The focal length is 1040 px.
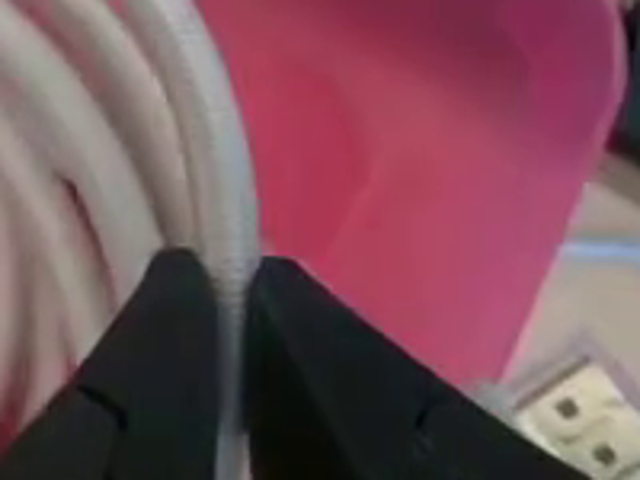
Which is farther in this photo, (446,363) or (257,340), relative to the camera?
(446,363)

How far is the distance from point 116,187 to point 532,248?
8.7 cm

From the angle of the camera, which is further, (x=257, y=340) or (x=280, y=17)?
(x=280, y=17)

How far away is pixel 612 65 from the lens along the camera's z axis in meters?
0.166

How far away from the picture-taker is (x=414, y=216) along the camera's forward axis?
0.207 m

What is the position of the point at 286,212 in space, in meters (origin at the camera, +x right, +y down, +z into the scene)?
(-0.007, -0.005, 0.203)

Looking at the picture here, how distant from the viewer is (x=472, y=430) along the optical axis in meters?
0.073

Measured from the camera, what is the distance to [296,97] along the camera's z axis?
7.94 inches

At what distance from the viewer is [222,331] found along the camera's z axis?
90 millimetres

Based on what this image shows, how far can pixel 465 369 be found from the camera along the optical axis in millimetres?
202

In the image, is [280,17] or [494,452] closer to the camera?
[494,452]

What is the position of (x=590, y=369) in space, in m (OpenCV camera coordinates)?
(0.053, 0.025, 0.225)

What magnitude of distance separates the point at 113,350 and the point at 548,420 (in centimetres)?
15.4

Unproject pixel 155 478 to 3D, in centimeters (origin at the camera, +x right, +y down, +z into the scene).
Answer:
(-1.0, 1.4, 6.3)

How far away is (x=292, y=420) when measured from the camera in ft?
0.269

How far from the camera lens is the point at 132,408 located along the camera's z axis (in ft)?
0.235

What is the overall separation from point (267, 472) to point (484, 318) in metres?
0.117

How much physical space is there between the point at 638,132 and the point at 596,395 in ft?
0.174

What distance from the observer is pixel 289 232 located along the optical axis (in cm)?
20.3

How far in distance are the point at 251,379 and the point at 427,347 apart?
0.118 meters
